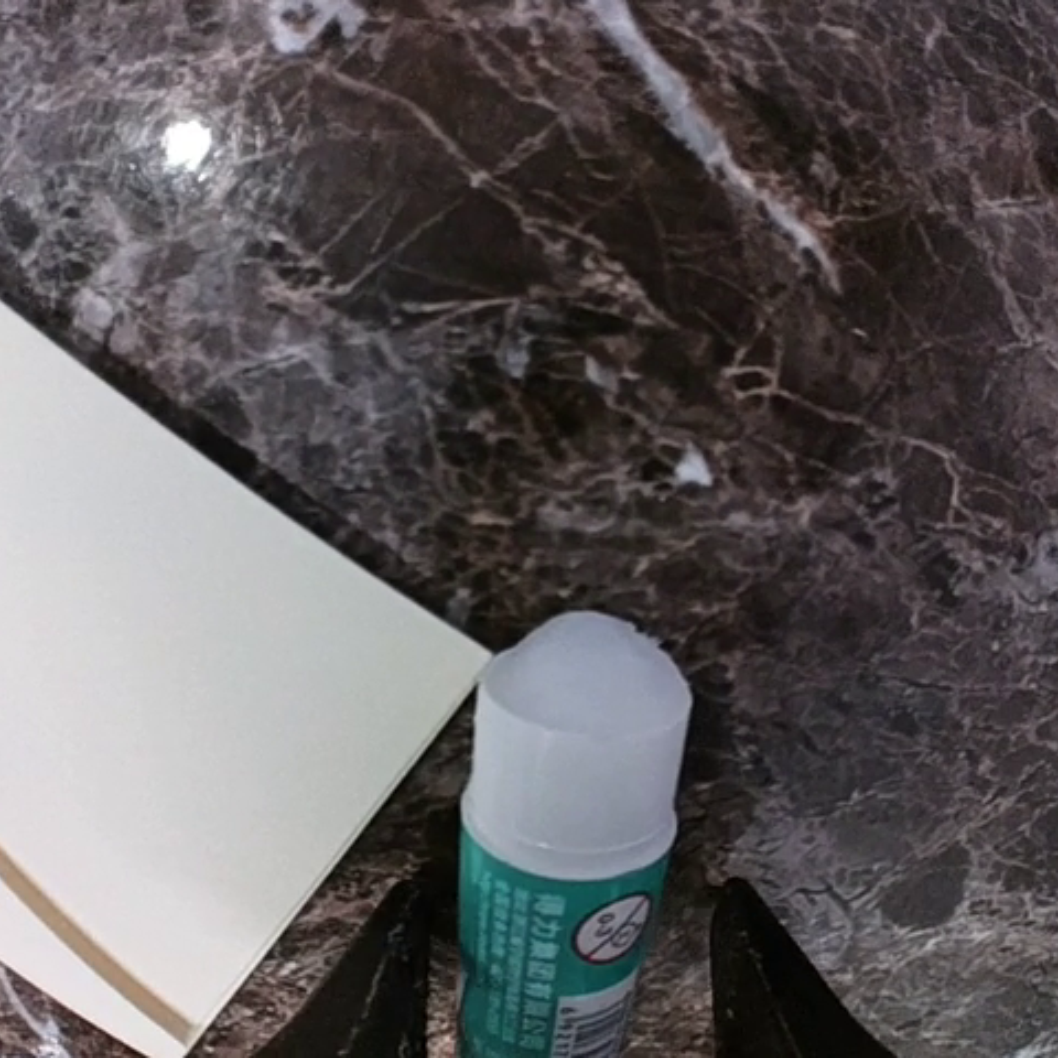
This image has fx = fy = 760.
Consider two statements: the cream envelope is to the right of the small white cap at pixel (580, 706), and the cream envelope is to the left of the small white cap at pixel (580, 706). Which statement fails, the first claim or the second claim?
the first claim

If I tell a helper to swap the small white cap at pixel (580, 706) with the cream envelope, in which direction would they carry the small white cap at pixel (580, 706) across the image, left or right?
left

